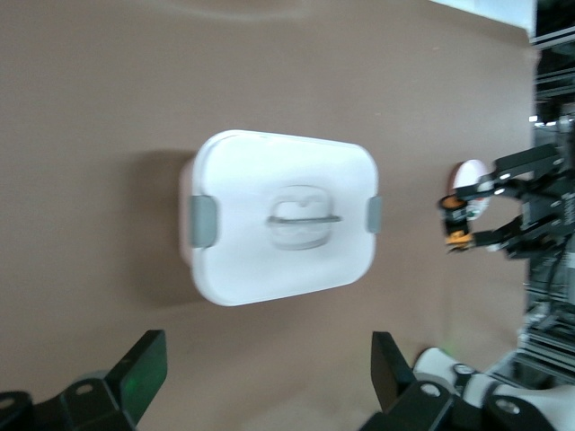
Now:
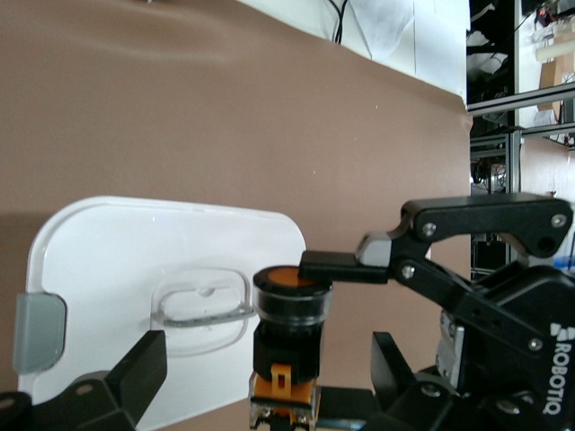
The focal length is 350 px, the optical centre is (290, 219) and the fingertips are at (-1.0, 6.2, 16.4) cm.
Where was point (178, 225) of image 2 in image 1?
[283, 152]
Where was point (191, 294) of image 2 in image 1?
[294, 205]
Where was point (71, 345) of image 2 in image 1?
[225, 231]
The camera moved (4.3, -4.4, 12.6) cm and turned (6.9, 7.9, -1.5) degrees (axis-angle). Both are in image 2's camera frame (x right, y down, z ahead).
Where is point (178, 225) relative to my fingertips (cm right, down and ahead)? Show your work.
Same point in image 1: (283, 152)
Lens distortion: small
Without the rotation = (283, 152) rotated by (-6.9, -7.9, 1.5) degrees = (236, 194)
Shift in x = 236 − 178 = 58 px
Pixels from centre = 236 − 290 = -54 px
Depth = (focal length × move right − pixels from centre × move ahead) / shift = (350 × 4.3 − (-54) × 12.6) / 58 = (1505 − (-680.4)) / 58 = 2185.4 / 58 = 37.7 cm
Right of the camera = (x − centre x) × depth / focal length = (178 − 290) × 37.7 / 350 = -12.1 cm
Down from the camera = (y − centre y) × depth / focal length = (225 − 219) × 37.7 / 350 = 0.6 cm
Offset = (right, down, depth) − fingertips = (-12.1, 0.6, 37.7) − (-1.0, 6.2, 16.4) = (-11.1, -5.6, 21.3) cm
Between the fingers? no
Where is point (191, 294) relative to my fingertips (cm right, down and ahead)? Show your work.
Same point in image 1: (294, 205)
Lens distortion: small
Without the rotation = (294, 205) rotated by (-6.9, -7.9, 1.5) degrees = (245, 247)
Shift in x = 245 − 191 = 54 px
Pixels from centre = 245 − 290 = -45 px
Depth = (focal length × move right − pixels from centre × move ahead) / shift = (350 × 4.3 − (-45) × 12.6) / 54 = (1505 − (-567)) / 54 = 2072 / 54 = 38.4 cm
Right of the camera = (x − centre x) × depth / focal length = (191 − 290) × 38.4 / 350 = -10.9 cm
Down from the camera = (y − centre y) × depth / focal length = (294 − 219) × 38.4 / 350 = 8.2 cm
Offset = (right, down, depth) − fingertips = (-10.9, 8.2, 38.4) − (-1.0, 6.2, 16.4) = (-9.9, 2.0, 22.0) cm
Between the fingers? no
